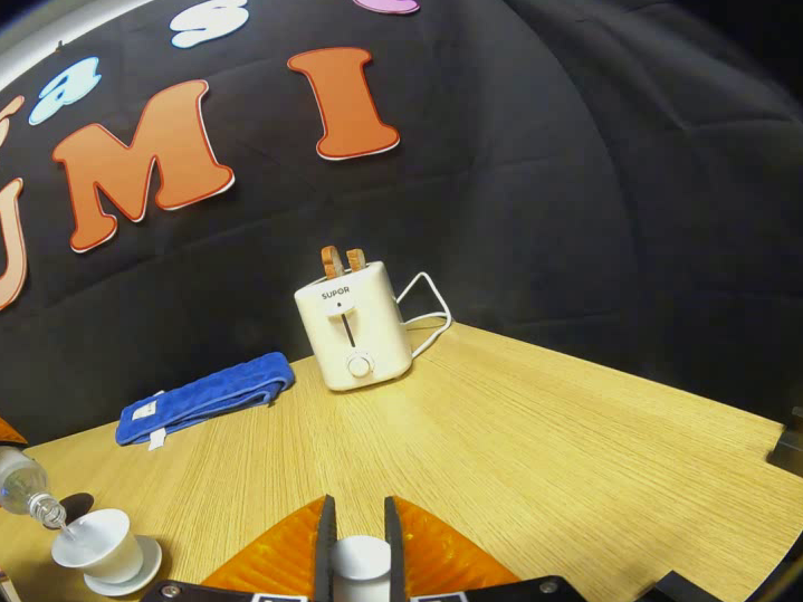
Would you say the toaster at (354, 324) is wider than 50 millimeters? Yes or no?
yes
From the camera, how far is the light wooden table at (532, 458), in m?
0.21 meters
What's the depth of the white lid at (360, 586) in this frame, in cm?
8 centimeters
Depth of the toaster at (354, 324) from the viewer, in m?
0.44 meters
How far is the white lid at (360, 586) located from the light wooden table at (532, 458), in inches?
7 inches
